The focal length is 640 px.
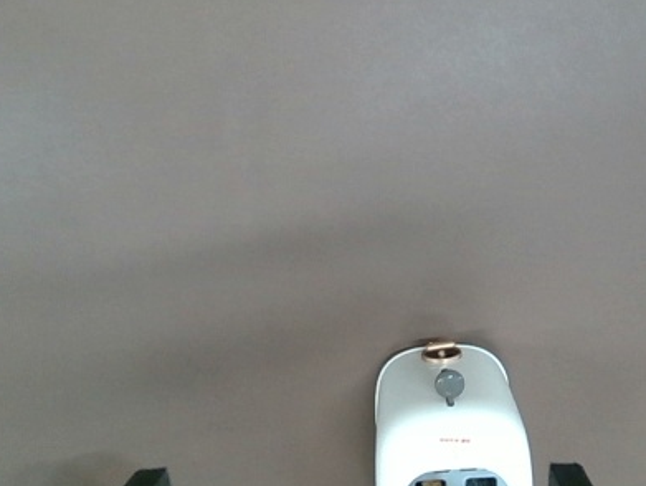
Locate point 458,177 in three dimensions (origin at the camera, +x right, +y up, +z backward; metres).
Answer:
(0.133, 0.064, -0.618)

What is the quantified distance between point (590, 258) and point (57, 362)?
1.865 ft

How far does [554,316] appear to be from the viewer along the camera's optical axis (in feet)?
2.071

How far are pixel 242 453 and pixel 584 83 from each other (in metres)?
0.524

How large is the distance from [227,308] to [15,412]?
267mm

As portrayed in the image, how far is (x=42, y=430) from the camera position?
0.736m

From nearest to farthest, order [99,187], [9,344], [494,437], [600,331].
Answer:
[494,437], [600,331], [99,187], [9,344]

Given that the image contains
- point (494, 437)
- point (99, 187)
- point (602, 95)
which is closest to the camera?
point (494, 437)

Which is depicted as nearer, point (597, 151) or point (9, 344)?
point (597, 151)

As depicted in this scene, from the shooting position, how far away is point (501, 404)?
51.8cm

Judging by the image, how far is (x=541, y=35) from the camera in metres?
0.581

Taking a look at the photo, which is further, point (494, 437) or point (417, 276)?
point (417, 276)

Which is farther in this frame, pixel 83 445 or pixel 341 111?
pixel 83 445

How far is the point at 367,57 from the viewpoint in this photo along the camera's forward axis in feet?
1.996

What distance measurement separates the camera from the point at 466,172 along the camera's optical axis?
61.6 centimetres

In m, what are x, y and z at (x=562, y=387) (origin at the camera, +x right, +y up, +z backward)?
(0.251, -0.152, -0.645)

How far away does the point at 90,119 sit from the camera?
2.155ft

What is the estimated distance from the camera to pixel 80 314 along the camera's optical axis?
0.701 m

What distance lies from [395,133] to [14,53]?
14.79 inches

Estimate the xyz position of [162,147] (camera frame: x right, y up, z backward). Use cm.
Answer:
(-15.5, 9.3, -65.3)

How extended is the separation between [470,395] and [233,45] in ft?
1.281

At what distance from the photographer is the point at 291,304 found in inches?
26.30

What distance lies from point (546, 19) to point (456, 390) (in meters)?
0.352
